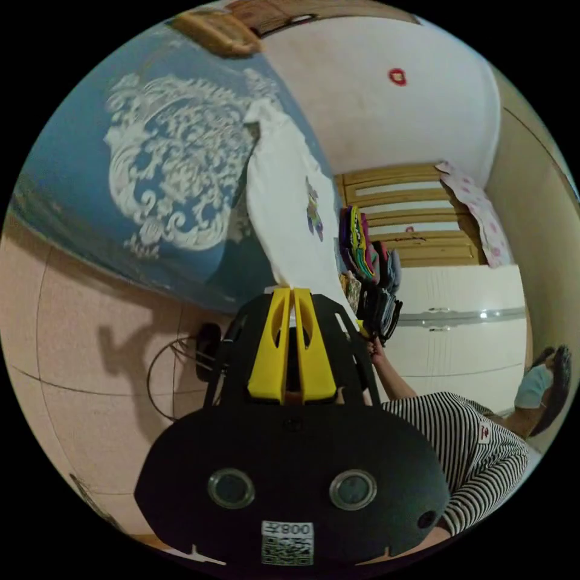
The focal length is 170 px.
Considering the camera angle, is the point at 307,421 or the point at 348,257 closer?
the point at 307,421

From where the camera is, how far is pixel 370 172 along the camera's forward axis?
2.519 metres

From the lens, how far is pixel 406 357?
5.519 feet

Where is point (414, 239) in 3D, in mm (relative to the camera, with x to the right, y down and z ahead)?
(1849, -846, 2100)

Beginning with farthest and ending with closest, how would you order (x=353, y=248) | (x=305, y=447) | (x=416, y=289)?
(x=416, y=289)
(x=353, y=248)
(x=305, y=447)

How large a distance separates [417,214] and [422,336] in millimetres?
1871

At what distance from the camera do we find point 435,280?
176.9cm

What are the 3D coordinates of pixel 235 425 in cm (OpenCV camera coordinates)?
(-1.9, 4.4, 4.5)

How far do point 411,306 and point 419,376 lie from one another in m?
0.867

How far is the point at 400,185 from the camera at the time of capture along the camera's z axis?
7.341ft

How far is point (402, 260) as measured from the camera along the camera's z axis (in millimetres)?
2132

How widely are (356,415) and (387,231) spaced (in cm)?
296.3

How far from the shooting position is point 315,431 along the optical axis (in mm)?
44

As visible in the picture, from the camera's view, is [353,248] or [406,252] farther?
[406,252]

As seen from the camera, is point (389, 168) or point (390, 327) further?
point (389, 168)

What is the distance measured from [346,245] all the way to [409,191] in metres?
2.311

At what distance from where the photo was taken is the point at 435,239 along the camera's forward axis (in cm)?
189.4

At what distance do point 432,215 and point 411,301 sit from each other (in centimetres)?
145.9

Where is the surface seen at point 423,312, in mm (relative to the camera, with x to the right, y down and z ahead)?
(1636, 208, 1752)

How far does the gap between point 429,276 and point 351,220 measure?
152.7 cm

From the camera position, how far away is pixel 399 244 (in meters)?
2.224

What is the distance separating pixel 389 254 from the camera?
1.723m

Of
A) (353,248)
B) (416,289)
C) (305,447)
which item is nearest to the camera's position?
(305,447)
